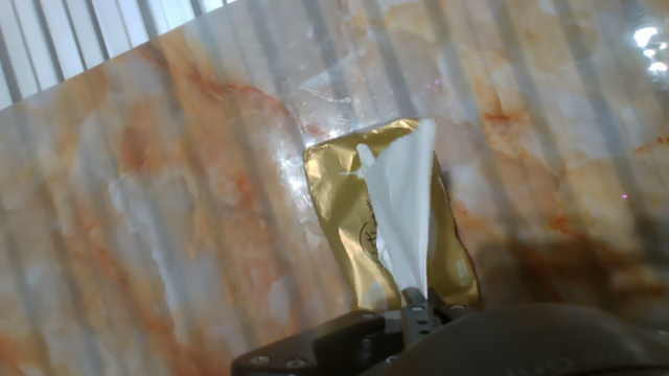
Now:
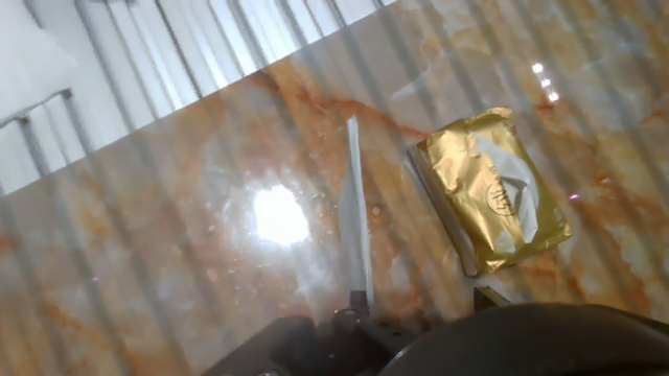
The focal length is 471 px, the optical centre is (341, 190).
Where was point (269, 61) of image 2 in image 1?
[160, 30]
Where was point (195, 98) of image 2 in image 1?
[80, 70]
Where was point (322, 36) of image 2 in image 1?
[224, 3]
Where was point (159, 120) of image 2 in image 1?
[41, 92]
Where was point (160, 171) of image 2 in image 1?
[38, 150]
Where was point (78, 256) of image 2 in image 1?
out of view
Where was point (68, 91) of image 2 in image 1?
out of view
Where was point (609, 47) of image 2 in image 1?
[610, 39]
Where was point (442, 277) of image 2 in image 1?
[327, 312]
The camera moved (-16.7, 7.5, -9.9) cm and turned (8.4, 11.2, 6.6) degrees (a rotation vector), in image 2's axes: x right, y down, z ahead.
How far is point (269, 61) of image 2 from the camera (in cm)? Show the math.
Match in image 1: (160, 30)
Lens distortion: small
Without the rotation = (160, 30) rotated by (-8.4, -11.2, -6.6) degrees = (38, 120)
Parallax in x = 38 - 269 = -231 px
Pixels from centre = 38 - 341 = -303 px
Depth = (focal length · move right - pixels from centre · move ahead) / parallax = (471 · (-16.7) - (-303) · (-9.9)) / (-231) = (-7865.7 - 2999.7) / (-231) = -10865.4 / (-231) = 47.0 cm
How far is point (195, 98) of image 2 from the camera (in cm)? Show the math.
Match in image 1: (80, 70)
Lens distortion: small
Without the rotation = (80, 70) rotated by (-8.4, -11.2, -6.6) degrees = (-59, 169)
Parallax in x = -59 - 195 = -254 px
Pixels from centre = -59 - 341 = -400 px
Depth = (focal length · move right - pixels from centre · move ahead) / parallax = (471 · (-16.7) - (-400) · (-9.9)) / (-254) = (-7865.7 - 3960) / (-254) = -11825.7 / (-254) = 46.6 cm
